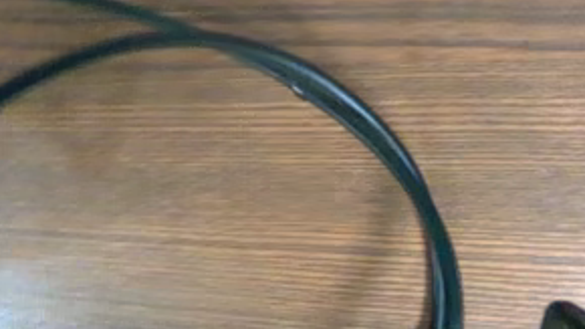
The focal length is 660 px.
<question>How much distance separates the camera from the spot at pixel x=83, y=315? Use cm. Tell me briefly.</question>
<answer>The estimated depth of the spot at pixel x=83, y=315 from the camera is 27.6 centimetres.</answer>
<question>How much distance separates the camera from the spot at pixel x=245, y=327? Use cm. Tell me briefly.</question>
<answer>The estimated depth of the spot at pixel x=245, y=327 from the camera is 25.9 centimetres.</answer>
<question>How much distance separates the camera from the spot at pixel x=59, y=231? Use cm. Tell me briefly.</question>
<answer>The estimated depth of the spot at pixel x=59, y=231 from the camera is 27.7 centimetres.</answer>
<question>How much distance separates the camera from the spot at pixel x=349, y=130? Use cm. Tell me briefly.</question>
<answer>The estimated depth of the spot at pixel x=349, y=130 from the camera is 24.3 centimetres.</answer>
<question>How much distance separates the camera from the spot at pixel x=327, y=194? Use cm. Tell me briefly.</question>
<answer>The estimated depth of the spot at pixel x=327, y=194 from the camera is 24.8 centimetres.</answer>
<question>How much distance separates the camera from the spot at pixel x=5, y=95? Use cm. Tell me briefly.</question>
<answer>The estimated depth of the spot at pixel x=5, y=95 from the camera is 27.9 centimetres.</answer>
